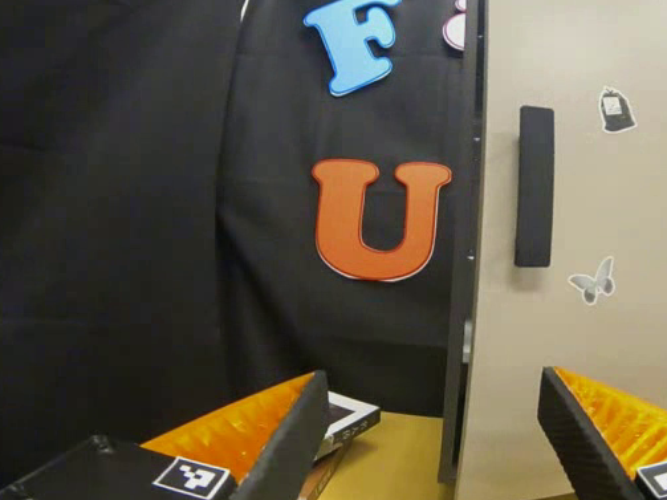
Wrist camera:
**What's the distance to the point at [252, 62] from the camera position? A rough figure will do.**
1.00 m

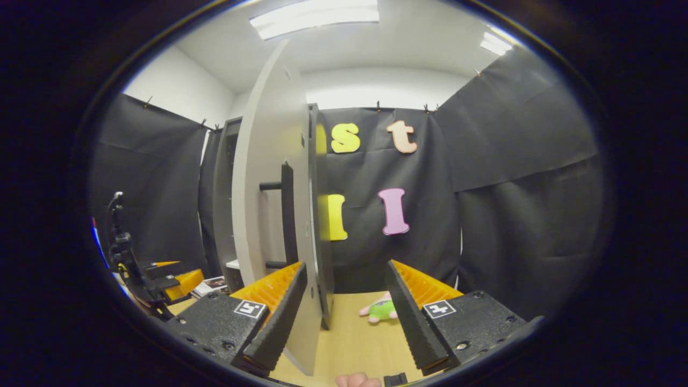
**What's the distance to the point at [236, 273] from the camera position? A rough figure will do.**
0.55 m

